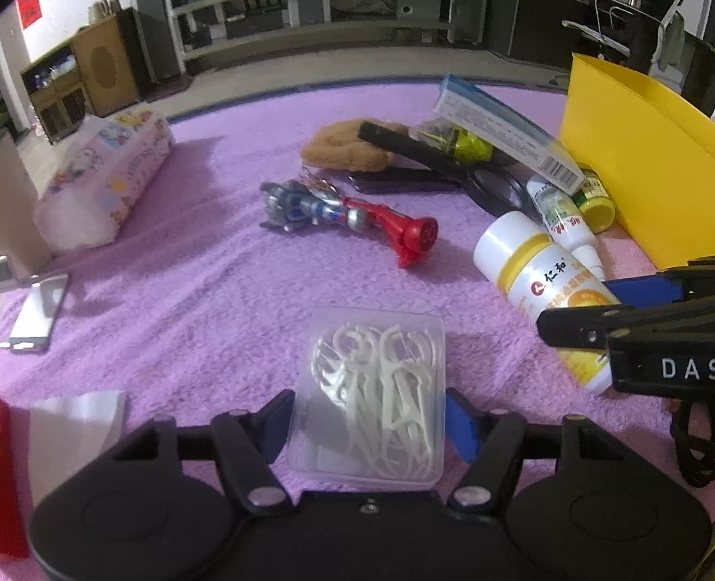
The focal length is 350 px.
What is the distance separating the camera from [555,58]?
67.12 inches

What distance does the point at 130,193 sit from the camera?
255 mm

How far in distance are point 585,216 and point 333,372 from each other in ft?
0.716

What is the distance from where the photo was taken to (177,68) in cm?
165.1

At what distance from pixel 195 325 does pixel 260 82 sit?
1.716 metres

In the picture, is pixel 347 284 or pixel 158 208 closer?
pixel 347 284

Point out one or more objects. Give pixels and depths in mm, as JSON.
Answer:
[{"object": "purple cloth", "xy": [199, 280], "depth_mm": 210}, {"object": "tissue pack", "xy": [106, 175], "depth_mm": 227}]

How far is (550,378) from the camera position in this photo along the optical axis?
16.3cm

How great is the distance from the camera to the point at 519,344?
175 millimetres

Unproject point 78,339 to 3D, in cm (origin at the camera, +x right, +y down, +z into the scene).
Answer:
(-19.7, 3.0, 18.7)

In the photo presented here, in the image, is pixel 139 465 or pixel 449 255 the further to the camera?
pixel 449 255

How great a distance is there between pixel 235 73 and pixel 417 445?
6.934ft

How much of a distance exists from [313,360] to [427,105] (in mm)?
340

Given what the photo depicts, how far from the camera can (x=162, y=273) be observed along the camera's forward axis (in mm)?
216

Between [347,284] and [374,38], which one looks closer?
[347,284]

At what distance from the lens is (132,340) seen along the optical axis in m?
0.185

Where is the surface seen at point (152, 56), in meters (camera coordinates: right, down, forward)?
(-1.272, -1.462, 1.519)

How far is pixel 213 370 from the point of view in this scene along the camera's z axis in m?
0.172
